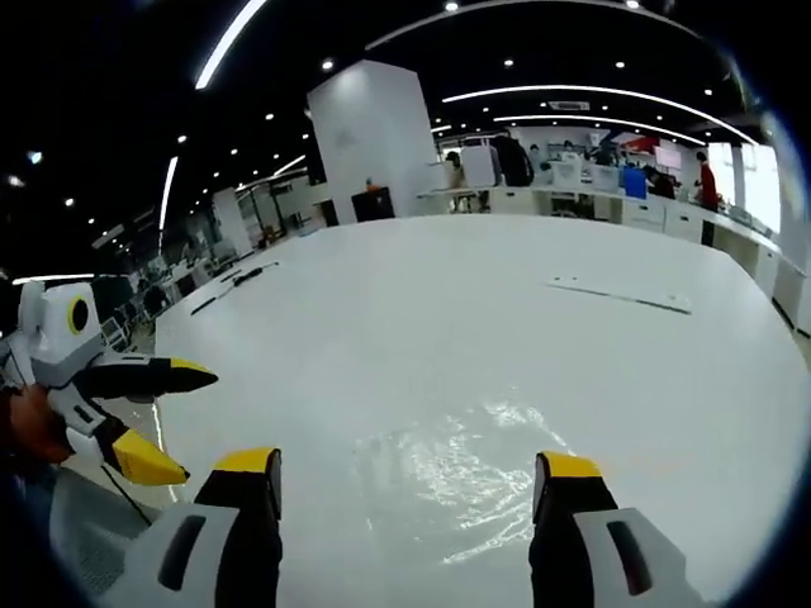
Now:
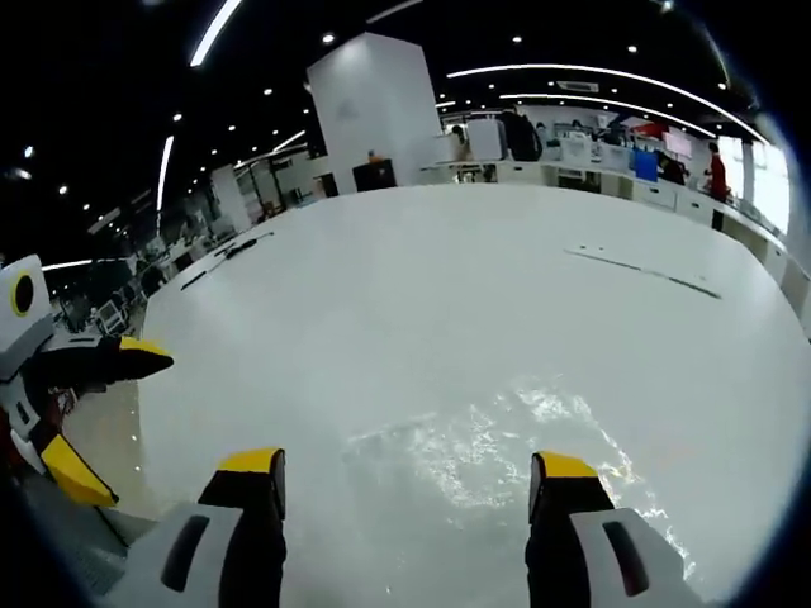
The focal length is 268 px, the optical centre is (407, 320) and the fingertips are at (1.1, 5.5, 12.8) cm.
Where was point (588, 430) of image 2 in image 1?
[541, 434]
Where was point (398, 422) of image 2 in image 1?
[394, 428]
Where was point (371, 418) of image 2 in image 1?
[372, 426]
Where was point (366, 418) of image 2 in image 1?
[368, 426]
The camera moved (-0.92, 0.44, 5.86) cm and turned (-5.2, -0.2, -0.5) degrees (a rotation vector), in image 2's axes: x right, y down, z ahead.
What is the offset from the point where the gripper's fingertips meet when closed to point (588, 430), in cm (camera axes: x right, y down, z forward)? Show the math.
Same point in image 1: (541, 434)
Lens distortion: too large to triangulate
Depth by eye ≈ 13.8 cm
Right of the camera ≈ 12.2 cm
Down from the camera ≈ 7.3 cm
From the fingertips = (right, down, depth) - fingertips = (12.2, 7.3, 13.8) - (1.1, 5.5, 12.8) = (11.1, 1.8, 1.0) cm
Would closing now pinch that exact spot? no
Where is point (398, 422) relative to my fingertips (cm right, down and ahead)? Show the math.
Same point in image 1: (394, 428)
Lens distortion: too large to triangulate
Depth by eye ≈ 18.0 cm
Right of the camera ≈ -0.6 cm
Down from the camera ≈ 7.2 cm
From the fingertips = (right, down, depth) - fingertips = (-0.6, 7.2, 18.0) - (1.1, 5.5, 12.8) = (-1.7, 1.7, 5.2) cm
Would closing now pinch that exact spot? no
